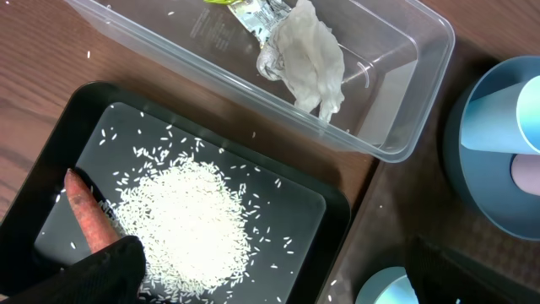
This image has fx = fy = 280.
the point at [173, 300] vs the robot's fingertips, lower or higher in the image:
Lower
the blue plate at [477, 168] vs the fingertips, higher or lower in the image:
Higher
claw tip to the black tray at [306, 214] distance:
21 cm
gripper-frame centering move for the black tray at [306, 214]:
Right: 4 cm, down: 12 cm
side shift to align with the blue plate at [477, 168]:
Right: 25 cm
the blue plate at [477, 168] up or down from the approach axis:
Down
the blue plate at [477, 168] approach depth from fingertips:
22 cm
